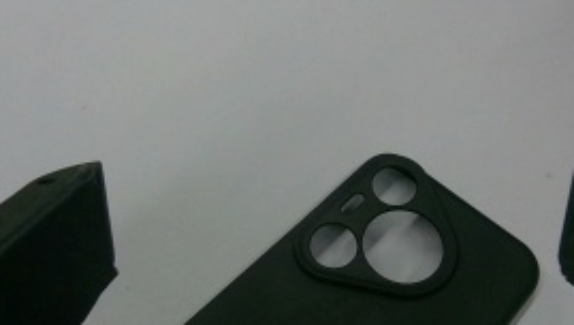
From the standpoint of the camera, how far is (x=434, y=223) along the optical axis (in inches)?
7.15

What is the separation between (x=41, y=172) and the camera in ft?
0.70

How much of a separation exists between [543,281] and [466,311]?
0.03 metres

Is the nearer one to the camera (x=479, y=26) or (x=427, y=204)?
(x=427, y=204)

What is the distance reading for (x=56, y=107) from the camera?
239 millimetres

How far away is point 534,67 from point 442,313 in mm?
141

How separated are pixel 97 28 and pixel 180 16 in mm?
50

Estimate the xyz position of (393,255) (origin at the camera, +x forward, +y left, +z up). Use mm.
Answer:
(179, -41, -36)

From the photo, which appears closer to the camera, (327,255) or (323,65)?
(327,255)

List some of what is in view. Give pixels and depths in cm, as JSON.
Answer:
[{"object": "case", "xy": [380, 313], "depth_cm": 16.4}]

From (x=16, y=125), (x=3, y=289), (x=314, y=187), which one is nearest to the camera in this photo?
(x=3, y=289)

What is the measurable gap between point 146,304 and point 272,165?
7.6 centimetres

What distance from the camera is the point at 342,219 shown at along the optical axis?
187 millimetres

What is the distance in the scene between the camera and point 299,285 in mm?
173

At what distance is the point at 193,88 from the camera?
24.0cm

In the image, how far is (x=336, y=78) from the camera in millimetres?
237

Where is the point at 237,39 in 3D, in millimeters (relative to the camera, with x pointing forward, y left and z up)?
(260, 28, 70)

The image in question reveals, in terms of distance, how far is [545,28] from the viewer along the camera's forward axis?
9.66 inches
